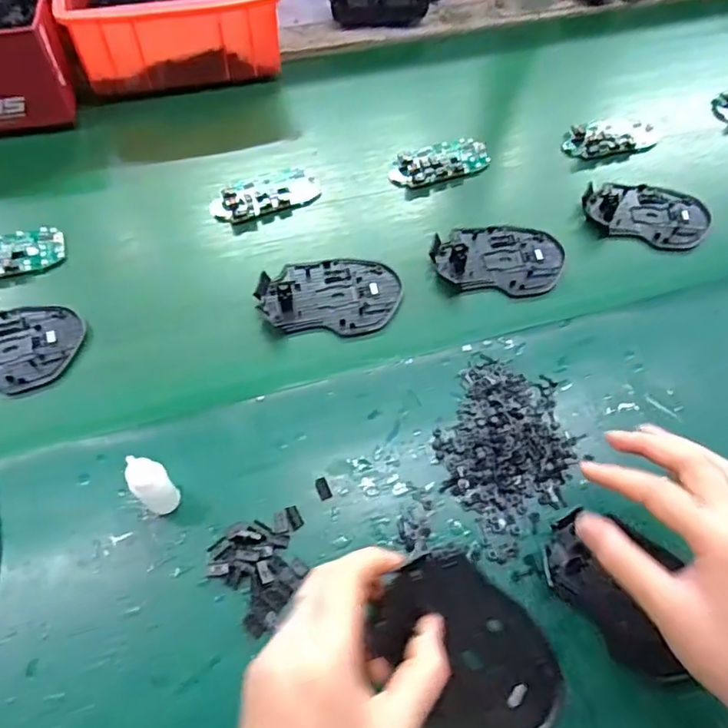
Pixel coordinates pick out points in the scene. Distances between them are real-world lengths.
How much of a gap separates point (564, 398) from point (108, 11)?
1.712ft

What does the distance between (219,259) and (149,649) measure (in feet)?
0.95

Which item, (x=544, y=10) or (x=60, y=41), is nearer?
(x=60, y=41)

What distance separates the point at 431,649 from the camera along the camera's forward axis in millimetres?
274

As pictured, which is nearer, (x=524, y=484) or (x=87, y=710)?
(x=87, y=710)

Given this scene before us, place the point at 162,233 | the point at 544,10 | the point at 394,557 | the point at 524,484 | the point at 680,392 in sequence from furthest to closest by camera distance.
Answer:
the point at 544,10
the point at 162,233
the point at 680,392
the point at 524,484
the point at 394,557

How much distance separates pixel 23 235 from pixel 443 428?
0.38m

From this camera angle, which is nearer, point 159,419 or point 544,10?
point 159,419

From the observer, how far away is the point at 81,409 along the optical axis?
412mm

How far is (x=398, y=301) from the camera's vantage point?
46.8cm

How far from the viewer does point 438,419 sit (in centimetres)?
41.4

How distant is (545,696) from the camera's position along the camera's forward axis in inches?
11.89

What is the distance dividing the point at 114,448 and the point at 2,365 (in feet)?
0.38

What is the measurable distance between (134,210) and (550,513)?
1.387 feet

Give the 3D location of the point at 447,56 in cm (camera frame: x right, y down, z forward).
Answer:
(10.1, -37.1, 69.3)

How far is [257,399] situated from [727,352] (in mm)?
373

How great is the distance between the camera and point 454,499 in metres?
0.39

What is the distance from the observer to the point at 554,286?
48.2 cm

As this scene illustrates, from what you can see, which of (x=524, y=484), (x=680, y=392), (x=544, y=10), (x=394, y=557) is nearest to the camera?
(x=394, y=557)

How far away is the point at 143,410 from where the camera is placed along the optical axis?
0.42 metres

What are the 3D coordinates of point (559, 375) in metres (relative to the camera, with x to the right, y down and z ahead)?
(0.148, 0.009, 0.436)

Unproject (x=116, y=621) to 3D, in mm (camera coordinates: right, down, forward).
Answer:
(-148, 154, 343)

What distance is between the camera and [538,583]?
363 mm
